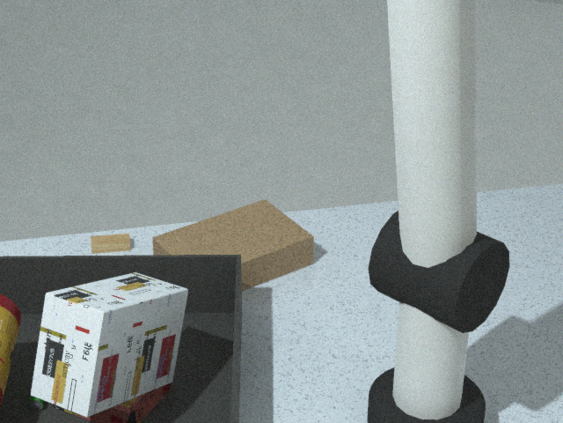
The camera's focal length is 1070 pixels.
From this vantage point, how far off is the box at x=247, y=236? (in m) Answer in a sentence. The range from the camera to the box at x=247, y=236 is 1.22m.
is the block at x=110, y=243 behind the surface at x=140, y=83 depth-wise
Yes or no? No.
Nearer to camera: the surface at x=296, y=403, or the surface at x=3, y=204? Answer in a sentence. Out of the surface at x=296, y=403 and the surface at x=3, y=204, closest to the camera is the surface at x=296, y=403.
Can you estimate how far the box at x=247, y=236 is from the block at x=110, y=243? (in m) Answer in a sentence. The block at x=110, y=243 and the box at x=247, y=236 are 0.17m apart.
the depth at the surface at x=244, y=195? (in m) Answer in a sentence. The distance between the camera and the surface at x=244, y=195 comes out to 2.80m.
